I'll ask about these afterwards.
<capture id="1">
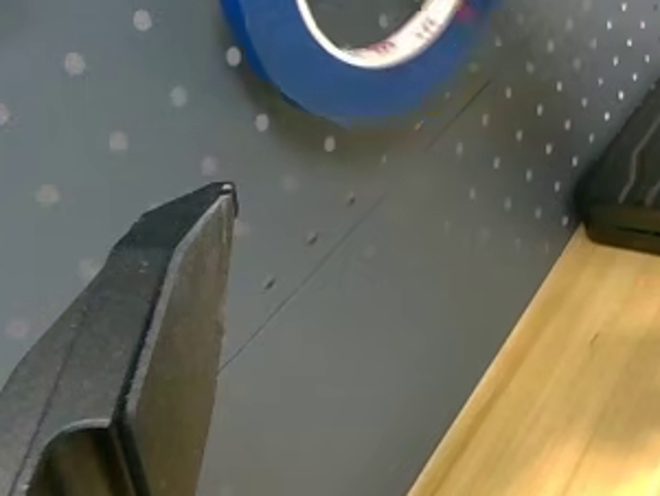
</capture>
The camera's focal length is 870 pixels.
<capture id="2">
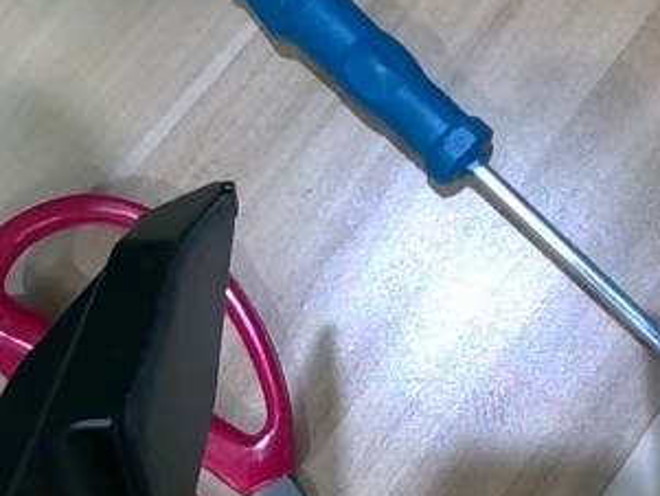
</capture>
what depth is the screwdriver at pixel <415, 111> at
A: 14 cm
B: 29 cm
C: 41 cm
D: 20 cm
D: 20 cm
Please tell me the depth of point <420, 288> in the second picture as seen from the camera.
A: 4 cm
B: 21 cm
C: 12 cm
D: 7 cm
B: 21 cm
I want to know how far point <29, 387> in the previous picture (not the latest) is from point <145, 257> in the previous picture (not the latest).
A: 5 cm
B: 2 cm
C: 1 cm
B: 2 cm
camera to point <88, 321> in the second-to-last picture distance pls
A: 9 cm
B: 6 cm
A: 9 cm
